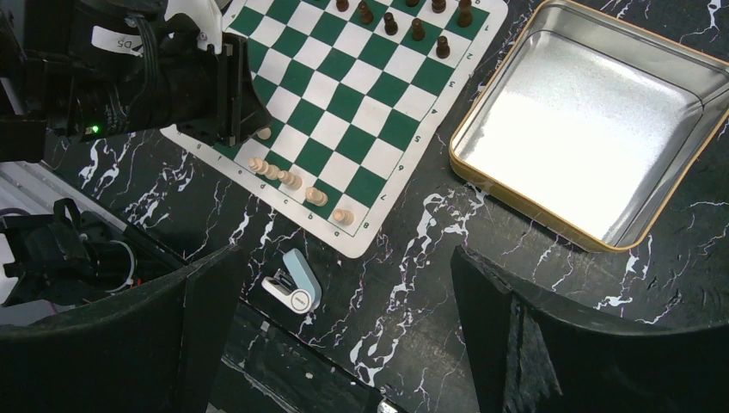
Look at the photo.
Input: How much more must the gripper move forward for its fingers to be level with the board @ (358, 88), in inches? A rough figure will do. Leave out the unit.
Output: 12
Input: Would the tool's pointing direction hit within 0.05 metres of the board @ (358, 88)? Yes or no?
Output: No.
